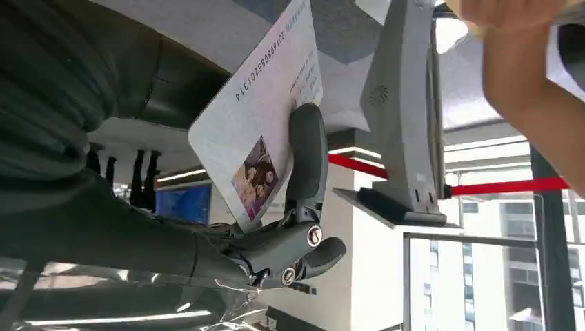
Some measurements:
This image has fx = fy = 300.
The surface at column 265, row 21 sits 1.63 m from the camera.
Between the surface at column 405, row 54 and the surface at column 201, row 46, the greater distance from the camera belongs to the surface at column 201, row 46.
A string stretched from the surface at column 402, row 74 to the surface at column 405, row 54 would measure 0.10 m.
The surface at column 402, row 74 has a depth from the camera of 1.19 m.
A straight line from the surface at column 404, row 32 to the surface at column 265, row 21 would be 0.77 m long.
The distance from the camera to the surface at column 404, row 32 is 1.22 m.
